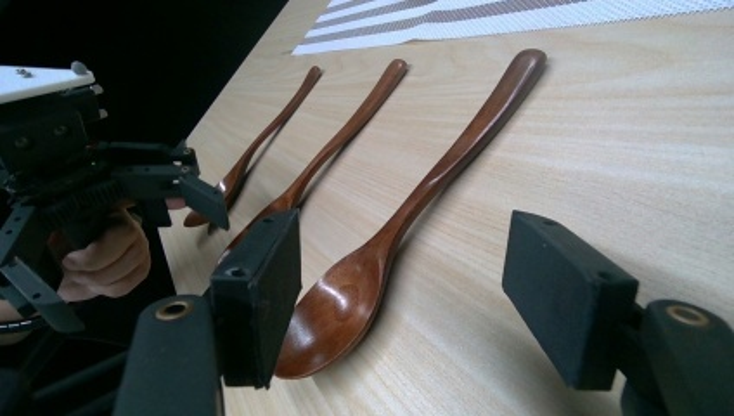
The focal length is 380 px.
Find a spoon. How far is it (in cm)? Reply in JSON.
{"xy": [334, 311], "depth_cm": 16.1}
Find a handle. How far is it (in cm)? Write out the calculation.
Location: (523, 71)
Edges: (386, 248), (541, 50)
Apparent size = sqrt((541 - 386)^2 + (248 - 50)^2) = 251 px
Actual size ≈ 11.1 cm
Distance from the camera = focal length * actual size / apparent size = 380 * 11.1 / 251 = 16.8 cm
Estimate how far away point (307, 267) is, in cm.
21.0
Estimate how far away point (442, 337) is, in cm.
13.6
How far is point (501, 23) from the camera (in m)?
0.21
